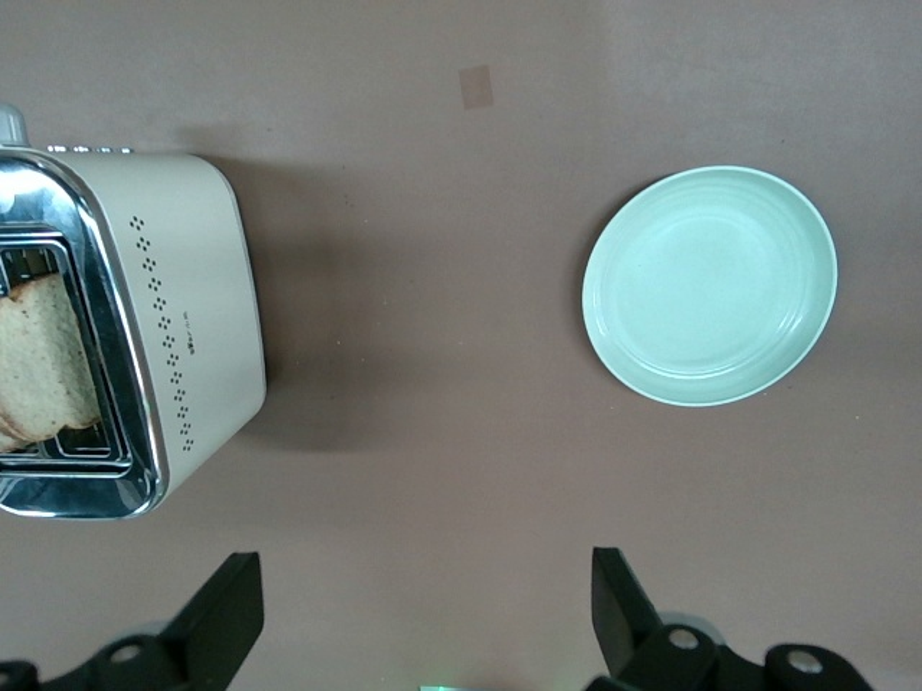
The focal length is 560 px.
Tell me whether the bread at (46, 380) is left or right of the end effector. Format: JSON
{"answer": "left"}
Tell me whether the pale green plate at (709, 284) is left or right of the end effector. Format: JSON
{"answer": "right"}
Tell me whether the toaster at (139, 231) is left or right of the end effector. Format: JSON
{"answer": "left"}
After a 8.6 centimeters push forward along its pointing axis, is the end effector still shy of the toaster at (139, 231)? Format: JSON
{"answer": true}
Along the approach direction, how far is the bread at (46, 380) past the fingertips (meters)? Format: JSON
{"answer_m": 0.186}
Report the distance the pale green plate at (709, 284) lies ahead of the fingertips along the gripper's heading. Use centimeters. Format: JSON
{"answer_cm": 30.8}
